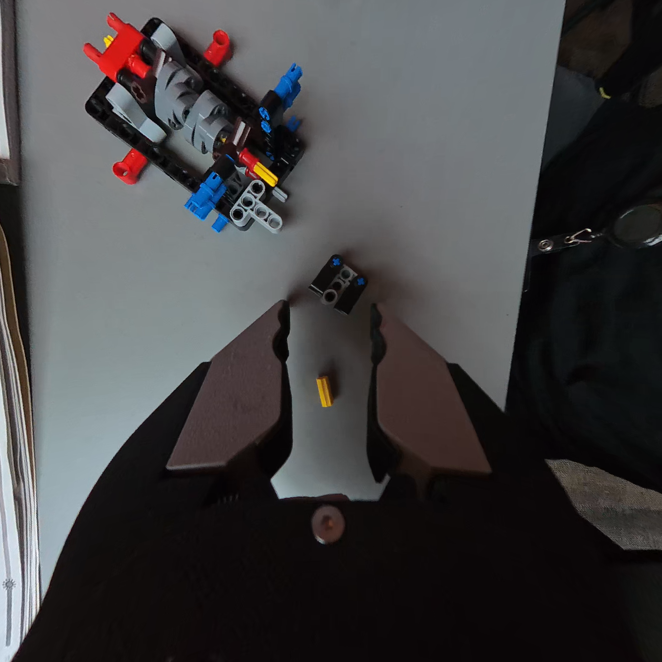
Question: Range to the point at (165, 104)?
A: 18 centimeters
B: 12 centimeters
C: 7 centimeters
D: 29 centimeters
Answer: B: 12 centimeters

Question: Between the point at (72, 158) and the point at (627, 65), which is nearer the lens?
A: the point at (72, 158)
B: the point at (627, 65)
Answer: A: the point at (72, 158)

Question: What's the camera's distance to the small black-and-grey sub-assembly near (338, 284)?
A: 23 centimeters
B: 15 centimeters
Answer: B: 15 centimeters

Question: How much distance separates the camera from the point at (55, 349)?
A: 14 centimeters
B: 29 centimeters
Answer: A: 14 centimeters

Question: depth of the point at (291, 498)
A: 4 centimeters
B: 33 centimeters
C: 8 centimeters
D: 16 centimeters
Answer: D: 16 centimeters

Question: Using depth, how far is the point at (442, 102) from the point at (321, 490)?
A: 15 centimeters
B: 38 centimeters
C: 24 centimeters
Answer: C: 24 centimeters

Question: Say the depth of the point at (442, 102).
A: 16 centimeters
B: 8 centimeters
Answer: A: 16 centimeters

